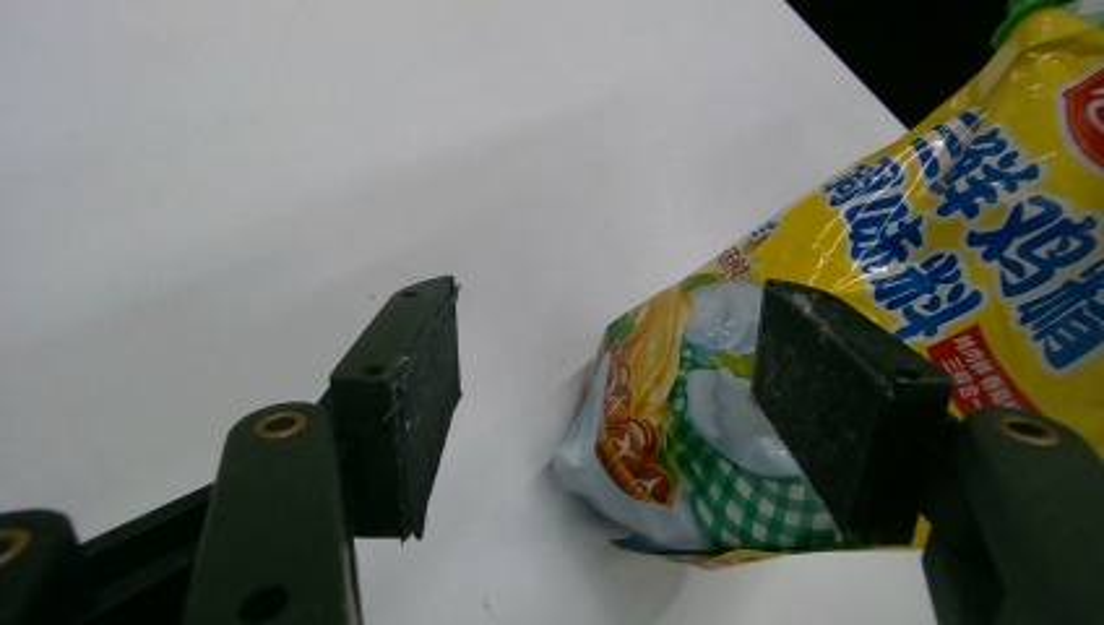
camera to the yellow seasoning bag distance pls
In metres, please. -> 0.140
